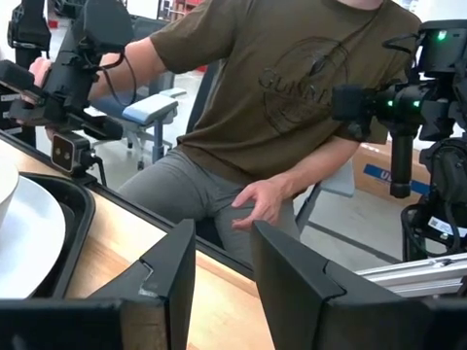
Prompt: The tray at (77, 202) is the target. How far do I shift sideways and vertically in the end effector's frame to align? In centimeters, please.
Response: left: 14.5, then down: 9.3

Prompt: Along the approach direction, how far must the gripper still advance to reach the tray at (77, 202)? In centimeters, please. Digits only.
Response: 22.9

